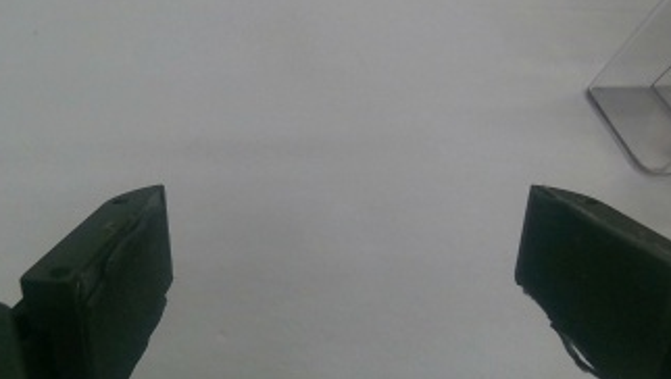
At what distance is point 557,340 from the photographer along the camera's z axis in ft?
0.535

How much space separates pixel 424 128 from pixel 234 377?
13.6cm

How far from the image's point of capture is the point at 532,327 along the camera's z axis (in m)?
0.164

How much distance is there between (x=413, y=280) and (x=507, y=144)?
9.0cm

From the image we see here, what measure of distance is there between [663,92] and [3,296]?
313 millimetres

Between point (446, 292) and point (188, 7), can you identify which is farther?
point (188, 7)

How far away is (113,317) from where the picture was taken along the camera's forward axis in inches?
2.68

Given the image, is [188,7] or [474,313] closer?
[474,313]

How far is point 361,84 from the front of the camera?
0.729 feet

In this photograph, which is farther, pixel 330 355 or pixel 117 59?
pixel 117 59

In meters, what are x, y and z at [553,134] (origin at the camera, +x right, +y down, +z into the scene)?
(0.104, -0.026, 0.227)

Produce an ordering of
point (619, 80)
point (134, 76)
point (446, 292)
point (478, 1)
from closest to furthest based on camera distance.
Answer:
point (446, 292) < point (134, 76) < point (619, 80) < point (478, 1)

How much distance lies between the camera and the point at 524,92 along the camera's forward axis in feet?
0.793

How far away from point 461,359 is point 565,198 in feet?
0.267

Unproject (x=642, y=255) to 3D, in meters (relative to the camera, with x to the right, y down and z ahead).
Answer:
(0.048, 0.010, 0.074)

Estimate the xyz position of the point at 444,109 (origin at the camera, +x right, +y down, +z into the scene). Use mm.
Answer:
(52, -38, 223)

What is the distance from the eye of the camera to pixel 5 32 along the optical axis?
19.8 cm

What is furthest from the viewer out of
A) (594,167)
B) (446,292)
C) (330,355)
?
(594,167)

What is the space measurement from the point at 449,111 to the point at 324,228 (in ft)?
0.306

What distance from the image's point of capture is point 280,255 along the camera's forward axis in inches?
6.34

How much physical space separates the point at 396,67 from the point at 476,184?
0.248 feet

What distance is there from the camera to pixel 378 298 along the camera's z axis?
0.159m

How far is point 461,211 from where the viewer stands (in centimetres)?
18.8
